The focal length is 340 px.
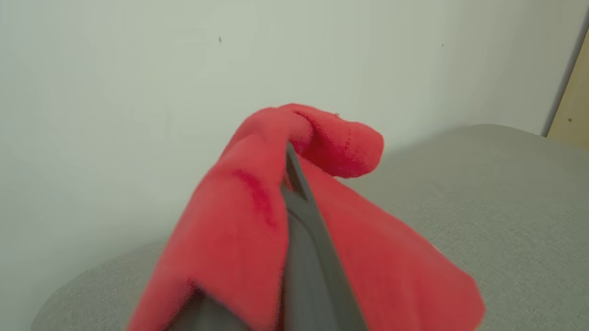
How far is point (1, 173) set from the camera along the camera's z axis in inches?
13.67

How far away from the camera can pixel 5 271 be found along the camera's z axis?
1.261 feet

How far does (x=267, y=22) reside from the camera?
1.405 ft

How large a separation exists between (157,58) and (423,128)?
0.50 metres

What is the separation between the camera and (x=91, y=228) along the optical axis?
42.9 centimetres

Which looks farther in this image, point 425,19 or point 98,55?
point 425,19

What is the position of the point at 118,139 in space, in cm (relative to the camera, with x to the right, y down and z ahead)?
(-22.0, -3.4, 40.0)

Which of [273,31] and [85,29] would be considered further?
[273,31]

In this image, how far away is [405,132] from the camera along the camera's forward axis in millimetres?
649

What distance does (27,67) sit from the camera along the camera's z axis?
315 millimetres

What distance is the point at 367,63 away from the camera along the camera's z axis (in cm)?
54.2

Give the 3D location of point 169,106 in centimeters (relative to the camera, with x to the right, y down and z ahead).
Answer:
(-15.9, -7.6, 41.6)

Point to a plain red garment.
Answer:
[235, 216]

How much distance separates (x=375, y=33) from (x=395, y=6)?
1.85 inches

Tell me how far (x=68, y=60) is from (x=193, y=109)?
0.499 ft

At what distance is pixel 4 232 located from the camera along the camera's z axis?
372 mm

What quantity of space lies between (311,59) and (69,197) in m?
0.38

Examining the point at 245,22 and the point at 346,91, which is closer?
the point at 245,22
